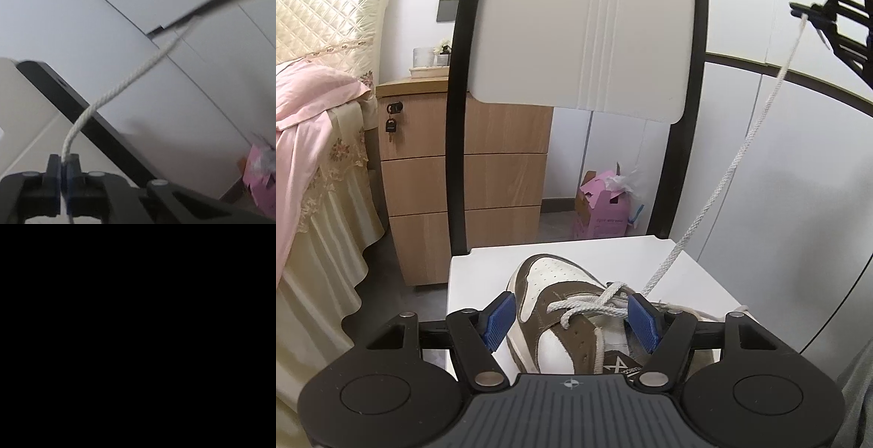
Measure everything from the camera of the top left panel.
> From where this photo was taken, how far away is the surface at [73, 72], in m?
1.037 m
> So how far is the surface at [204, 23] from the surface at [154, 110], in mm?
650 mm
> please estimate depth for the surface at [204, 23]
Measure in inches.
18.8 in
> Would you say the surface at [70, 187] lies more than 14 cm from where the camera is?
no
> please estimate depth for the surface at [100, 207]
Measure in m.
0.094 m
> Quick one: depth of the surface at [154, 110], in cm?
110.8 cm
